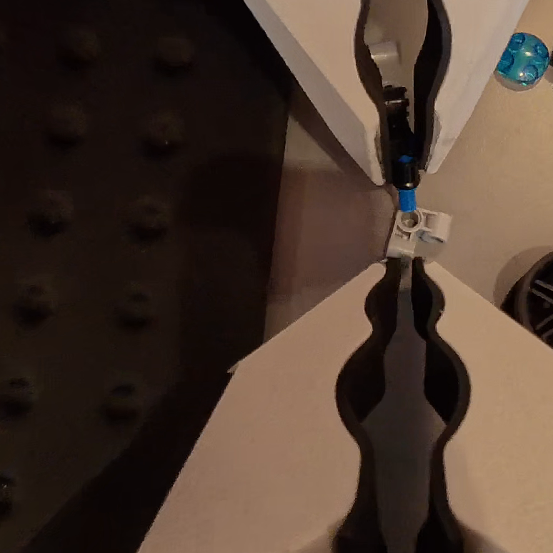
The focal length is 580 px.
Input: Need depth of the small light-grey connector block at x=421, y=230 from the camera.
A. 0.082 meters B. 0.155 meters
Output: B
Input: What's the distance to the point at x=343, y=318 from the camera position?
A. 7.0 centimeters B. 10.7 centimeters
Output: B
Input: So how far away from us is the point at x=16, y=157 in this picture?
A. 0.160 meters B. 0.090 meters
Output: A
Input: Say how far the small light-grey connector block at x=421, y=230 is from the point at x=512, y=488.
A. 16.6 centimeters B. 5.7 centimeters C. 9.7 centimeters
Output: C
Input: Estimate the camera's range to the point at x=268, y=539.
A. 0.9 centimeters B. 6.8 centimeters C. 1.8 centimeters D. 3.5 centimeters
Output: B
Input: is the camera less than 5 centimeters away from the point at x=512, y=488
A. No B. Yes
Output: A
